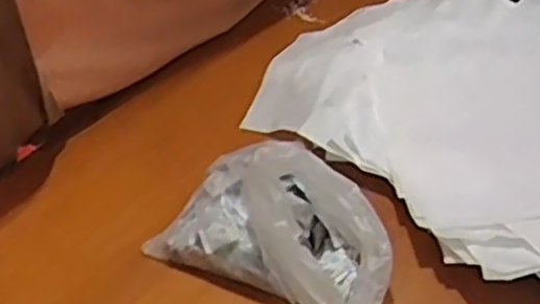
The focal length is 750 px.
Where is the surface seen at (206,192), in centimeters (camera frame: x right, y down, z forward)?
(-6.9, 4.4, 81.8)

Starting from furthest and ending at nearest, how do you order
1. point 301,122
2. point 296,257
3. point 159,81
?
point 159,81 > point 301,122 > point 296,257

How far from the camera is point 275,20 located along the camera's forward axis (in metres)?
1.132

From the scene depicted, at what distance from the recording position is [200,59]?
3.523ft

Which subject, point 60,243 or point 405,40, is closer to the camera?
point 60,243

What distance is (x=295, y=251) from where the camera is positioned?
0.710m

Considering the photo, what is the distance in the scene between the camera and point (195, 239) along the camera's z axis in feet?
2.568

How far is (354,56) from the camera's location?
97.7 cm

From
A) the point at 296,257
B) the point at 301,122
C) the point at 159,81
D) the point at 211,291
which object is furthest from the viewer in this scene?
the point at 159,81

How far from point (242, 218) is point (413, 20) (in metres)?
0.392

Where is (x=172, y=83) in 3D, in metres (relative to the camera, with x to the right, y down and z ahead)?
(-0.134, -0.094, 1.027)

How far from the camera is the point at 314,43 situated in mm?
1018

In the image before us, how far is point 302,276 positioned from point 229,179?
0.492 feet

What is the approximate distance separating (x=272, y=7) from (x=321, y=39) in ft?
0.509

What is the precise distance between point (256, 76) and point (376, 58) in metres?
0.166

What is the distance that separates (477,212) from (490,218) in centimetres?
1.5

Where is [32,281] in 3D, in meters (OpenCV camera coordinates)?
(-0.261, 0.142, 0.824)

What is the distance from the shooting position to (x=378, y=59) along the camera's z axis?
0.971 metres

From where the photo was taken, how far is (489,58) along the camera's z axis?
1003mm

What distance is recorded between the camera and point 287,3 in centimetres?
115.3

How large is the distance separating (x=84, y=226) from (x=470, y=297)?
43.4 cm

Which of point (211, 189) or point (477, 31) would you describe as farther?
point (477, 31)

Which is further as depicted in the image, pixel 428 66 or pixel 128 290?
pixel 428 66
